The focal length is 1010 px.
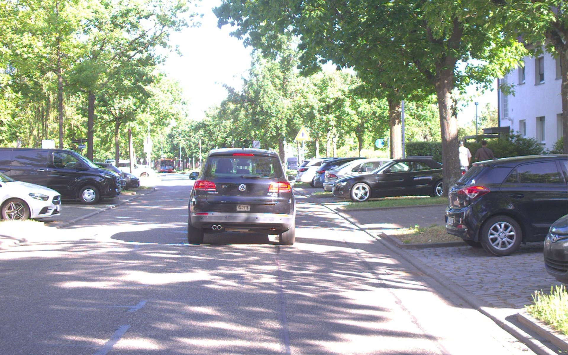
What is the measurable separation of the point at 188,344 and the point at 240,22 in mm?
32047

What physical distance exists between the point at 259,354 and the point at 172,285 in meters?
4.04

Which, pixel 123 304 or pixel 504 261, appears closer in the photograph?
pixel 123 304

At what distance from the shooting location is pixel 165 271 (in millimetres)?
12973

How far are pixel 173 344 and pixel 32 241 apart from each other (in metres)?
12.0

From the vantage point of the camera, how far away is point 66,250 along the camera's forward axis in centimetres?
1679

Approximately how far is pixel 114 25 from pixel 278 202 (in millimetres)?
28993

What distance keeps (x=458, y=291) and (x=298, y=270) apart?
2.34 meters

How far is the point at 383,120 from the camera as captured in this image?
7264cm

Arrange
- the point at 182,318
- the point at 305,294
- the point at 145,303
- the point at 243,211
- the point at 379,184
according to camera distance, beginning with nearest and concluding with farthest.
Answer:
the point at 182,318, the point at 145,303, the point at 305,294, the point at 243,211, the point at 379,184

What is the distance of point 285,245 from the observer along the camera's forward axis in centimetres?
1697

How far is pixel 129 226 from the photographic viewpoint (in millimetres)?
22061

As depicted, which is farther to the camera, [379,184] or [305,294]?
[379,184]

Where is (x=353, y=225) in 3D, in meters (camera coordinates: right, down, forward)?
(1.59, 1.15, 22.69)

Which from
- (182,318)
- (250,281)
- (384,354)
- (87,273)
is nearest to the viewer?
(384,354)

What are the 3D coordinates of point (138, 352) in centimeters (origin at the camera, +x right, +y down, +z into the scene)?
(-110, 135, 775)

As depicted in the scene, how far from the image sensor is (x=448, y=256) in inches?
621

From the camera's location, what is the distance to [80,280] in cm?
1235

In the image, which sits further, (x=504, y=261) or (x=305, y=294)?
(x=504, y=261)

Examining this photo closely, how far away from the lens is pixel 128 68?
4412 centimetres

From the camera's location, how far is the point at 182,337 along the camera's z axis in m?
8.47

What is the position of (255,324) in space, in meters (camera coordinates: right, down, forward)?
(-0.24, 1.35, 9.14)

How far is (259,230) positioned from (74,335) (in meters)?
8.66
